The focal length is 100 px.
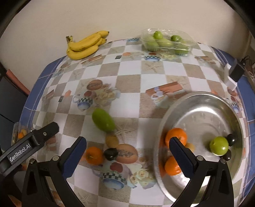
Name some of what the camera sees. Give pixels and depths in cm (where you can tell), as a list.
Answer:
- green mango [103,120]: 18.1 cm
- steel bowl [204,101]: 16.6 cm
- green apple [219,146]

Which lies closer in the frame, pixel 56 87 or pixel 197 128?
pixel 197 128

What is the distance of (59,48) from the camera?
0.402 meters

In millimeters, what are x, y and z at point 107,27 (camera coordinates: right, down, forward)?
(-91, -377, 321)

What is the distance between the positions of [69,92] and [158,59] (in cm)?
30.4

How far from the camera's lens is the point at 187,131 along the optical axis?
0.547 ft

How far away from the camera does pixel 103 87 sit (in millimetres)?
256

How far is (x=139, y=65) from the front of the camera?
0.875ft

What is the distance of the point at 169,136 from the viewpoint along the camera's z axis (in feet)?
0.483

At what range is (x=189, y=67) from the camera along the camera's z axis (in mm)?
234

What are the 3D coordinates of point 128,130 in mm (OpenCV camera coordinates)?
(3, 43, 195)

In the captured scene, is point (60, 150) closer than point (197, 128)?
No

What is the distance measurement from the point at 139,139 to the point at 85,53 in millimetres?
398

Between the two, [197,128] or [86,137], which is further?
[86,137]

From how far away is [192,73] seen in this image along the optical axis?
0.731 feet

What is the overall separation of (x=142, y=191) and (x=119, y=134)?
5.03 inches

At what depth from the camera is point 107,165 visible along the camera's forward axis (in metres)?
0.169

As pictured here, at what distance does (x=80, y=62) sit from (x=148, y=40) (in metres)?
0.290
